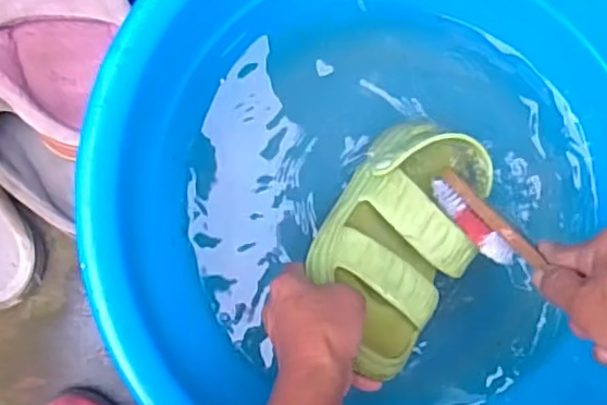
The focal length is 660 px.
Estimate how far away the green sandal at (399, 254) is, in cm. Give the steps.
Edges: (490, 156), (354, 371)
Physical size ≈ 20.1 cm
Size in the image = √((490 - 354)² + (371 - 156)²) = 254 px
Distance from the camera = focal length × physical size / size in the image = 660 × 20.1 / 254 = 52.2 cm
